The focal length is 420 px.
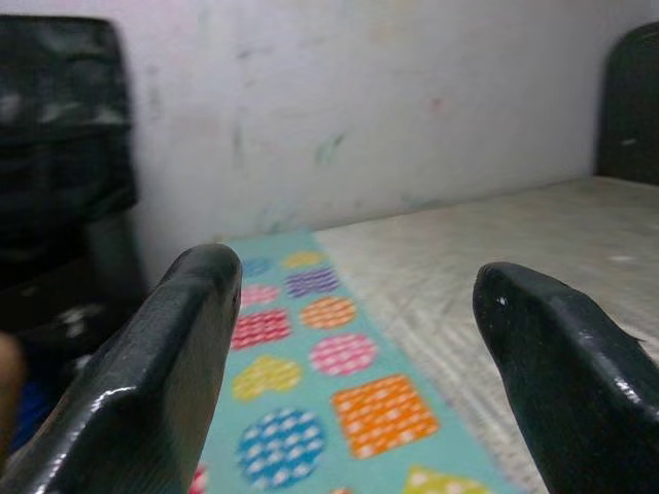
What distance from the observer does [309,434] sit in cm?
59.7

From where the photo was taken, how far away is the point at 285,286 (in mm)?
1050

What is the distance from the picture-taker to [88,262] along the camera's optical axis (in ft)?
3.221

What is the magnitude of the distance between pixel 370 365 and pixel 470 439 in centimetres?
21.4

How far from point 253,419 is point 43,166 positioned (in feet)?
2.298

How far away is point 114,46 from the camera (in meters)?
1.173

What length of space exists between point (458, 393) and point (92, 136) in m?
0.907

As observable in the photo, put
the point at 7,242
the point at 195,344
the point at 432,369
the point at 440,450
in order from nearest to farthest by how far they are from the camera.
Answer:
1. the point at 195,344
2. the point at 440,450
3. the point at 432,369
4. the point at 7,242

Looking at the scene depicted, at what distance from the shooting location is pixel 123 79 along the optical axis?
119.3 cm

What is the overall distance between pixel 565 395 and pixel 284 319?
0.861 meters

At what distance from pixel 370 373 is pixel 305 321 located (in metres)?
0.222

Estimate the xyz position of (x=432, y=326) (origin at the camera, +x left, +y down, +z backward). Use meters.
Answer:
(-0.194, 0.162, -0.825)

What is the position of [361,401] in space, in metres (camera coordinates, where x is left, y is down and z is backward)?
(-0.042, 0.243, -0.647)

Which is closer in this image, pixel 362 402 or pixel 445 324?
pixel 362 402

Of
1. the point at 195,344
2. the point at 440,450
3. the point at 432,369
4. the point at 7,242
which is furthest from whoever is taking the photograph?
the point at 7,242

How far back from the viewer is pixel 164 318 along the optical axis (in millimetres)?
67

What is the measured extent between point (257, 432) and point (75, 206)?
0.659 meters

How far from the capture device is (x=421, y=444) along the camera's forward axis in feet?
1.843

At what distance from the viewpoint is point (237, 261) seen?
10.1 centimetres

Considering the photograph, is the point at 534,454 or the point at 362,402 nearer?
the point at 534,454

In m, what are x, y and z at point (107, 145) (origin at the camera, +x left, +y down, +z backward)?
(0.520, -0.227, -0.960)

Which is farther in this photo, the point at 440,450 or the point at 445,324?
the point at 445,324

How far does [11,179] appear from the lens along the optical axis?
0.872 metres
